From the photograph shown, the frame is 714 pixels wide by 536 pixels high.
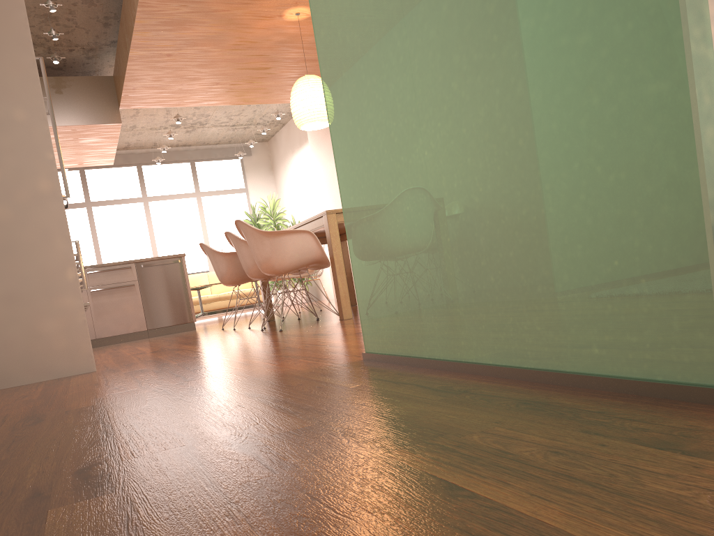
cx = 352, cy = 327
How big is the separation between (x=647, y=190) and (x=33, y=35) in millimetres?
7384

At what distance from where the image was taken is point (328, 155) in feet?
27.8

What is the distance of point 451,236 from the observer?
154 cm

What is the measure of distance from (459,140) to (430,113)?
0.47ft

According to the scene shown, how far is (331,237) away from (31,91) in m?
2.06

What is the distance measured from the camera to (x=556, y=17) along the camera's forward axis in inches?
44.0

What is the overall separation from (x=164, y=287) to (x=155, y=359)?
3563 mm

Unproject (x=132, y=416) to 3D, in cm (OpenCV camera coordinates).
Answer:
(-63, 25, 175)

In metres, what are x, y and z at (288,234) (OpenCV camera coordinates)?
(-0.46, -0.67, 4.45)

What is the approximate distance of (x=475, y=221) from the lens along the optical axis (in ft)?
4.73

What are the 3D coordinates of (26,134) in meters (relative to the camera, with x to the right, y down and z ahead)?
(-1.80, -1.07, 3.40)

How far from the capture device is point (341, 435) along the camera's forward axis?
115 cm

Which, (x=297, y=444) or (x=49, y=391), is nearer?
(x=297, y=444)

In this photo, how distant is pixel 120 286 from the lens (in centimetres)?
683

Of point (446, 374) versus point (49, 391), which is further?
point (49, 391)

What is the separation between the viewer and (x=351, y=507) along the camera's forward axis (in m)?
0.78

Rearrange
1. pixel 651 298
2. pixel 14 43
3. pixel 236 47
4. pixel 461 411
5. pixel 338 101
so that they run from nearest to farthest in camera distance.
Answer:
pixel 651 298 < pixel 461 411 < pixel 338 101 < pixel 14 43 < pixel 236 47

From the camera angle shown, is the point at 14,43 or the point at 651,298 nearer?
the point at 651,298

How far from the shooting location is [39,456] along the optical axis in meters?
1.40

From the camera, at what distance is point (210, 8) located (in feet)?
17.5

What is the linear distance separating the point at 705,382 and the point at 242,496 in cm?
74

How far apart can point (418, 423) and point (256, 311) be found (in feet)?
33.2

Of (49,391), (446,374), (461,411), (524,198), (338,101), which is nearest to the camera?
(461,411)
